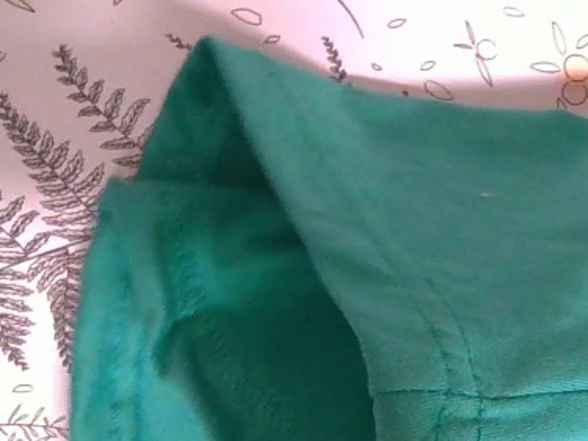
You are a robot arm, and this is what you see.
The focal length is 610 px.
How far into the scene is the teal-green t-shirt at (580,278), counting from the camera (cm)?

15.3 centimeters

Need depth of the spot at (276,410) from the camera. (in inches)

6.3 inches

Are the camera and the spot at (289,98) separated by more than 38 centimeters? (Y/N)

N

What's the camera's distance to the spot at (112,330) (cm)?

17.1 centimeters

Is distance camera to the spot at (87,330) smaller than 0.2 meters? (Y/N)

Y

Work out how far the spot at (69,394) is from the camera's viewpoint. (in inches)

6.8 inches

